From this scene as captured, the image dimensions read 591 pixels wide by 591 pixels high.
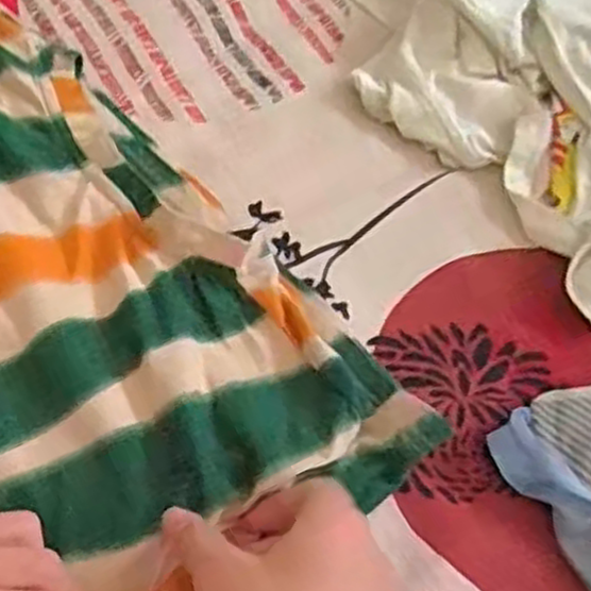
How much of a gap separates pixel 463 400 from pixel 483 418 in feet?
0.044

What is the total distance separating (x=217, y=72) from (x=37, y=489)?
0.305 metres

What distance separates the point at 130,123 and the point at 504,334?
10.02 inches

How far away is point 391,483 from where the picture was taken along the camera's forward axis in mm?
388

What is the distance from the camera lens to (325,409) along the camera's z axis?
0.383m

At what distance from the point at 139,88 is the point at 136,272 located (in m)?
0.155

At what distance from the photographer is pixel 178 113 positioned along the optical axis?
506 millimetres

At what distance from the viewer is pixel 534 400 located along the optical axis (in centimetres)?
44.1

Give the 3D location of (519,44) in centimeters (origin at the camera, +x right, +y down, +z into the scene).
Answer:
(13.1, -15.1, 54.2)

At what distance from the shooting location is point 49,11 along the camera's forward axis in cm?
52.9

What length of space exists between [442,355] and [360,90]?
0.189 metres

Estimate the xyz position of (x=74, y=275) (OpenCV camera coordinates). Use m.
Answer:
(-0.121, -0.010, 0.411)

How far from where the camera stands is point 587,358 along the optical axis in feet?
1.533

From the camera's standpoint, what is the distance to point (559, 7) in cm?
54.8

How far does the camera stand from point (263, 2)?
577mm

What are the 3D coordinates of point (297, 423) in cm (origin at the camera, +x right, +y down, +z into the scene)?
(-0.1, 6.3, 37.7)

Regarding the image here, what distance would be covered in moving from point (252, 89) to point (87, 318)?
207mm

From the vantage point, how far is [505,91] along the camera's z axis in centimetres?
53.5
